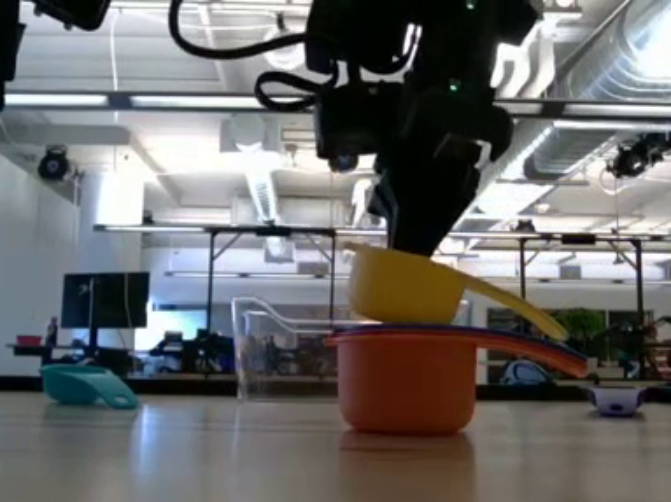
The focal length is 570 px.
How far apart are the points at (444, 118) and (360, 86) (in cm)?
7.7
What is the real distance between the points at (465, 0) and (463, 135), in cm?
13.9
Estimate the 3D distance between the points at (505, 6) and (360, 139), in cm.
13.2
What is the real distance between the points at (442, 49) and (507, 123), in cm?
10.6
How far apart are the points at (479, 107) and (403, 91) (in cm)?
8.3
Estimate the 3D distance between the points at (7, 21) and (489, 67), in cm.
28.8
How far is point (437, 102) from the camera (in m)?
0.301
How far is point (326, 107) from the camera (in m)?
0.363
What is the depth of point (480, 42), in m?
0.376
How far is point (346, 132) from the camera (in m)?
0.372
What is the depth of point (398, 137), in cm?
31.9
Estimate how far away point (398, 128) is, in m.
0.309
